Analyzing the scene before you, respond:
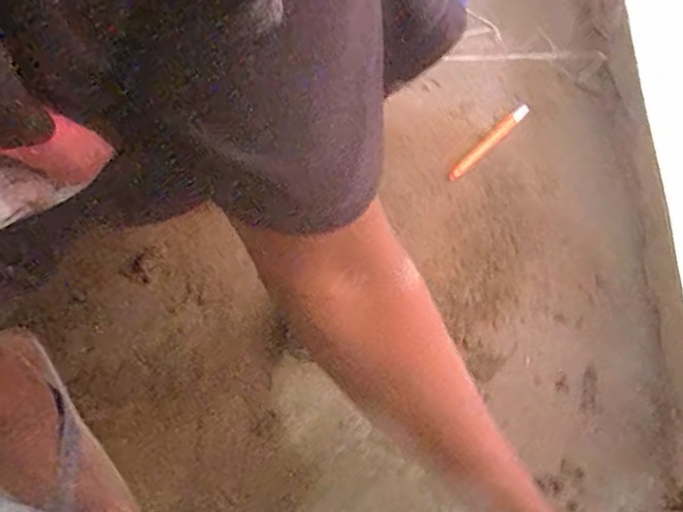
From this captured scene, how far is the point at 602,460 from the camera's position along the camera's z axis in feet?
1.728

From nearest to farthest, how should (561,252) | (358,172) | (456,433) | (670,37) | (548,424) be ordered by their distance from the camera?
1. (358,172)
2. (456,433)
3. (548,424)
4. (561,252)
5. (670,37)

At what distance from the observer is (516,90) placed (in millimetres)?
709

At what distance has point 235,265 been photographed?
64.1 cm

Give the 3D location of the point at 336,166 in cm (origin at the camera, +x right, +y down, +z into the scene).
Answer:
(-0.2, -4.2, 28.4)

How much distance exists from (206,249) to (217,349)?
4.21 inches

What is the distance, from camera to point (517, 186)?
2.165ft

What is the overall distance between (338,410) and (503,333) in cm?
18.2

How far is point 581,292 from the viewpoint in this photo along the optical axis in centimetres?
59.6

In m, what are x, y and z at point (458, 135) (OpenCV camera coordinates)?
(0.139, -0.141, 0.703)

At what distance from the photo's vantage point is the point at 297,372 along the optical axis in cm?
59.7

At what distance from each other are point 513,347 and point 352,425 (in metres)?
0.178

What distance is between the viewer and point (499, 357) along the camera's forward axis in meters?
0.590

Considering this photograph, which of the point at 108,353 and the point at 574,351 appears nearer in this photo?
the point at 574,351

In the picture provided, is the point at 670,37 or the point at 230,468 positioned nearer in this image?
the point at 230,468

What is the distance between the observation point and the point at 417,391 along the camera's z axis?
1.260ft

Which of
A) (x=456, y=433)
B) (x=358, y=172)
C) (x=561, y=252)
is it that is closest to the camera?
(x=358, y=172)

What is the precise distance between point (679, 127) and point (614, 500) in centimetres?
107.0

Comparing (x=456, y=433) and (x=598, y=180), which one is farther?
(x=598, y=180)

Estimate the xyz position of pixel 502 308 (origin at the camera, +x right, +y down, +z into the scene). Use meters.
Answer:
(0.166, 0.054, 0.602)

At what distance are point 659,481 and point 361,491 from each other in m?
0.269

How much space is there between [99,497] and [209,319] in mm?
190

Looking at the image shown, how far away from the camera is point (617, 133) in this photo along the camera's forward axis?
2.119 ft
